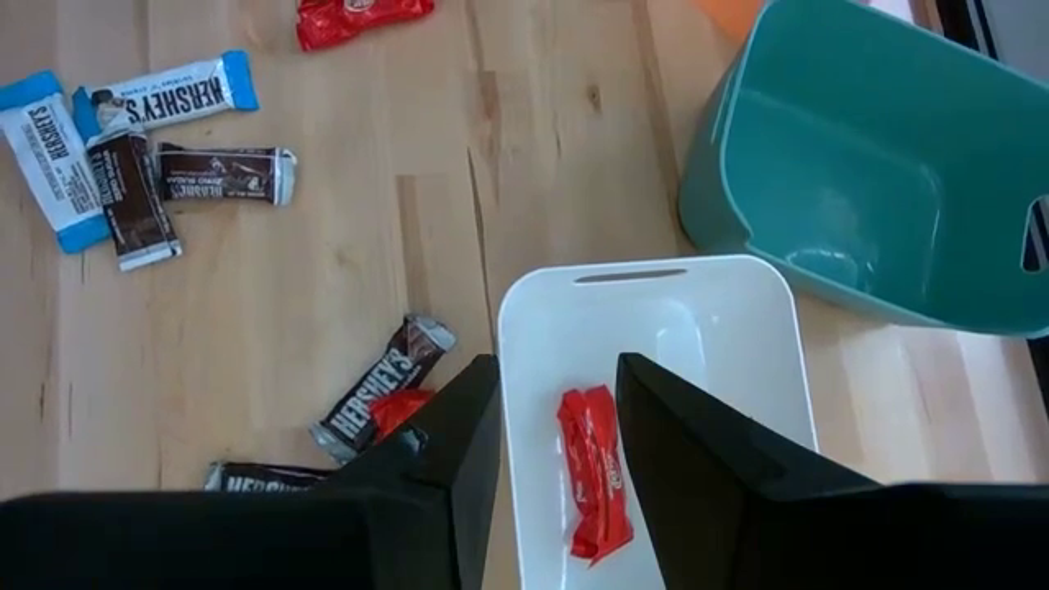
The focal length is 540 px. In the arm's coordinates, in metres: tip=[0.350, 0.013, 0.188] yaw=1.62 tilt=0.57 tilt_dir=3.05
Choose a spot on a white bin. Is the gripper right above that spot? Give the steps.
White bin: pixel (656, 279)
Where the gripper would land: (507, 395)
Offset right in the picture ≈ 0.070 m
Offset up in the picture ≈ 0.057 m
Picture right, in the arm's axes = (cos(yaw), sin(yaw)) = (cos(1.62), sin(1.62)) = (-0.049, 0.999)
Picture up, in the arm's axes = (-sin(yaw), cos(yaw)) = (-0.999, -0.049)
Move = offset right × picture right + offset up × picture up = 0.070 × (-0.049, 0.999) + 0.057 × (-0.999, -0.049) = (-0.060, 0.067) m
New position = tip + move = (0.350, 0.013) + (-0.060, 0.067) = (0.290, 0.080) m
Length of the move = √((-0.060)² + 0.067²) = 0.090 m
Lined up (within 0.02 m)? 0.090 ≥ 0.02, so no
